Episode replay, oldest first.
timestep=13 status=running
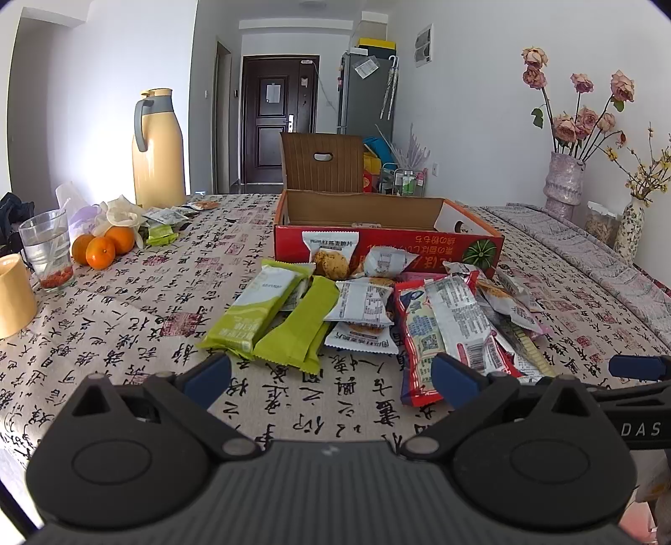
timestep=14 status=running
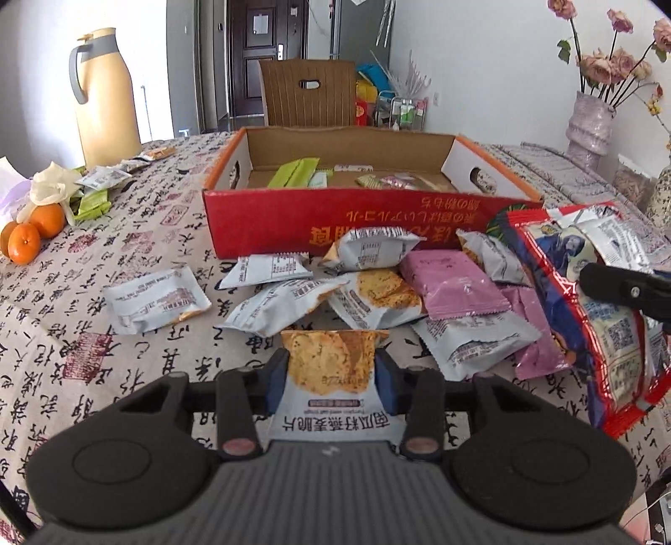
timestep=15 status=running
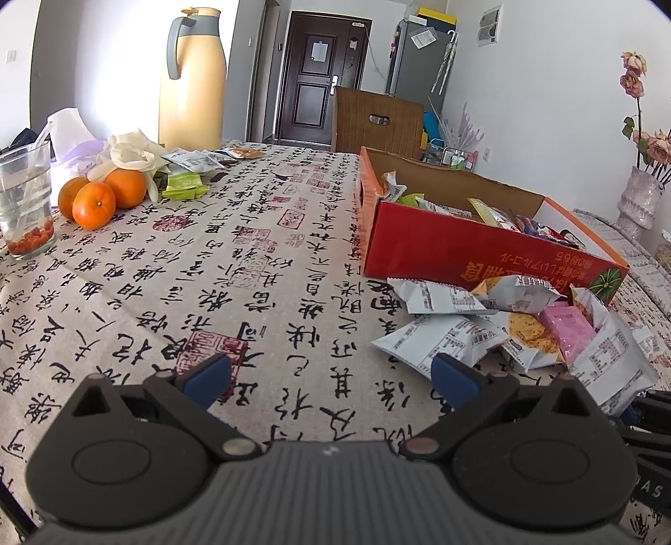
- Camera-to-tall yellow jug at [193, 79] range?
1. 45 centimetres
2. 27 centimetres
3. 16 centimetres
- 1
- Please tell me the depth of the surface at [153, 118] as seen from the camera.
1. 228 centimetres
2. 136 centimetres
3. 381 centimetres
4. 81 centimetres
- 1
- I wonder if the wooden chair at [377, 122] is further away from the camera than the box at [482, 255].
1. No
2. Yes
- 2
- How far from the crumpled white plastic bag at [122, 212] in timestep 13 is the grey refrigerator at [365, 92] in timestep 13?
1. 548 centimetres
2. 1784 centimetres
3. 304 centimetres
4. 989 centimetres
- 3
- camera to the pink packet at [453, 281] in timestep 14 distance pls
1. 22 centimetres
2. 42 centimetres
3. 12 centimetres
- 1
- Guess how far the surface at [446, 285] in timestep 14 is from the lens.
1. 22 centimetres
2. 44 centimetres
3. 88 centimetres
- 1
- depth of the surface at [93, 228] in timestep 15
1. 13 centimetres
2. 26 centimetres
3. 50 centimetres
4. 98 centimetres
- 2
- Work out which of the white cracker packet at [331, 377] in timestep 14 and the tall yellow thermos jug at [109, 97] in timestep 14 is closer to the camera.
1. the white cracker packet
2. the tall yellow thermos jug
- 1
